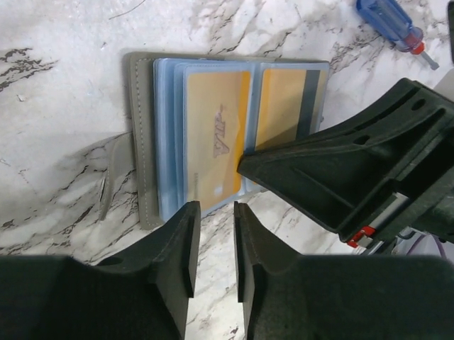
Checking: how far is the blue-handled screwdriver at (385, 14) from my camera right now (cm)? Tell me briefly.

The blue-handled screwdriver appears at a camera distance of 22.8cm.

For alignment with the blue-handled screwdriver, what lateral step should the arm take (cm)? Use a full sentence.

The TCP must translate sideways to align with the blue-handled screwdriver, by 13.7cm right.

